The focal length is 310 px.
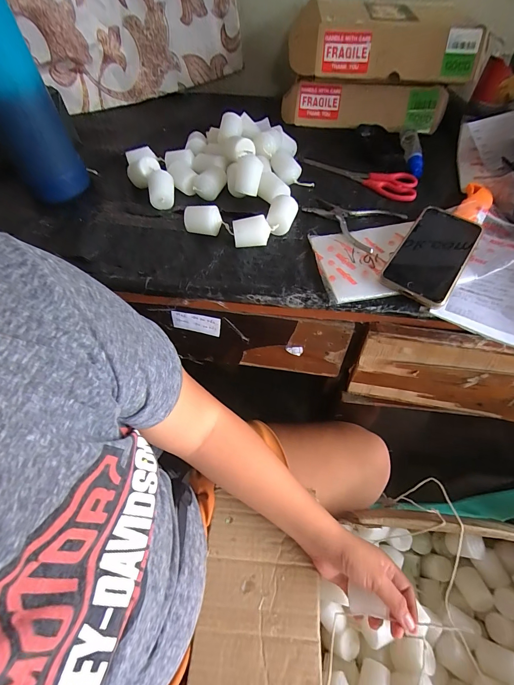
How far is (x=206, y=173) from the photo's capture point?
47.9 cm

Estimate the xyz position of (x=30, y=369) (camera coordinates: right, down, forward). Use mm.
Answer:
(-129, 15, 179)

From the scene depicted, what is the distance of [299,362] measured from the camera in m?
0.46

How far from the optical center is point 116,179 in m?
0.51

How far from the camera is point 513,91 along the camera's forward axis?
59.9 centimetres

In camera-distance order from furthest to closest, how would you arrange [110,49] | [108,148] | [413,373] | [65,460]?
[110,49] → [108,148] → [413,373] → [65,460]

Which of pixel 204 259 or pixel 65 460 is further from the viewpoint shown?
pixel 204 259

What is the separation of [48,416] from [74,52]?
0.73m

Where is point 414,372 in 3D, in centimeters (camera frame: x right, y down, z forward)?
(20.9, 4.0, 42.0)

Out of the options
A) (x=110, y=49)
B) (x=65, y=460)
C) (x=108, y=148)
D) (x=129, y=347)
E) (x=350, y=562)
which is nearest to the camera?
(x=65, y=460)

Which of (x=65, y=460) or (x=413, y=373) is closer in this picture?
(x=65, y=460)

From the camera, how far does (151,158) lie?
0.48 m

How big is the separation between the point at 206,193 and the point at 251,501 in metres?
0.43

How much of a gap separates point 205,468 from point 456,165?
0.64 metres

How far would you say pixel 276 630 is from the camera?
1.156 ft

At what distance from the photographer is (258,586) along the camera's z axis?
37.6cm

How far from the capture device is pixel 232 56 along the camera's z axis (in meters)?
0.65

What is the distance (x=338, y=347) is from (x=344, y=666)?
1.389 feet

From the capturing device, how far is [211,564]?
15.40 inches

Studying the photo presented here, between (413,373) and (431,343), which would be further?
(413,373)

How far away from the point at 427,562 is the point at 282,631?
0.948 ft

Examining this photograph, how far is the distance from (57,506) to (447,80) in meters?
0.81

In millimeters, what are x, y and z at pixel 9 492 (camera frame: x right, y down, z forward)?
(-133, 81, 170)
